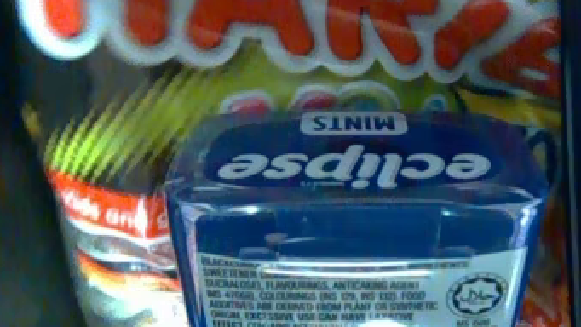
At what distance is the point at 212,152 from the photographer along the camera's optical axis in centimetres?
6.4

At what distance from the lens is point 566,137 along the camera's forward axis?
70 mm

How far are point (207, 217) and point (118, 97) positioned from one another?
0.080 ft

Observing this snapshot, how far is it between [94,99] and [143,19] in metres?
0.01

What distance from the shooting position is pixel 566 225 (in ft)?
0.25

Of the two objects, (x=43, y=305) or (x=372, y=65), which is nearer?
(x=372, y=65)

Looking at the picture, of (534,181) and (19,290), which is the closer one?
(534,181)

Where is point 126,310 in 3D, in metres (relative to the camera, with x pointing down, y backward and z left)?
(0.024, -0.093, 0.026)

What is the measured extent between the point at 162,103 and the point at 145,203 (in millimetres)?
17

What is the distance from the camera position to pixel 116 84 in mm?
71

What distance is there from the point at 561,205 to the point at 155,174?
57 millimetres

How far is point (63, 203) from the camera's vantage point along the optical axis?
3.26 inches

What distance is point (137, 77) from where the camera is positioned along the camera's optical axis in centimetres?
7.1

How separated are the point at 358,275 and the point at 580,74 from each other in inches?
1.41

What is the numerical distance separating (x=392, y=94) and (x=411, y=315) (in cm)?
2.8

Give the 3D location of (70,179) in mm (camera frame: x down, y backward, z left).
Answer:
(2, -79, 30)

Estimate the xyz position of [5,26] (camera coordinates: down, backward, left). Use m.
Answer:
(-0.016, -0.069, 0.034)

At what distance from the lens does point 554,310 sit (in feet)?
0.28

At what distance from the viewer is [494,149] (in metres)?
0.06

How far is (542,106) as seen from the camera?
0.229ft
